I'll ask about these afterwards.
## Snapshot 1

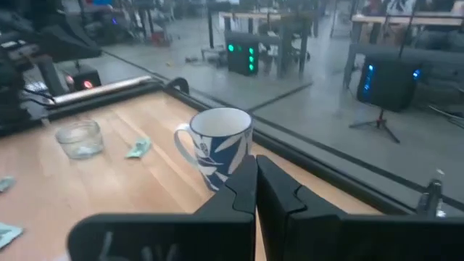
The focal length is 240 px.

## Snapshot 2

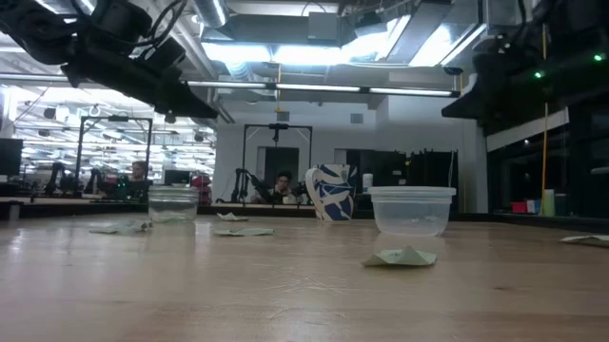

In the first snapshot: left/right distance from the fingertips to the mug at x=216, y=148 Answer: Just about 3.0 cm to the left.
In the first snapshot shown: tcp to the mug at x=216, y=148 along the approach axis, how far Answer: 17.2 cm along the approach axis.
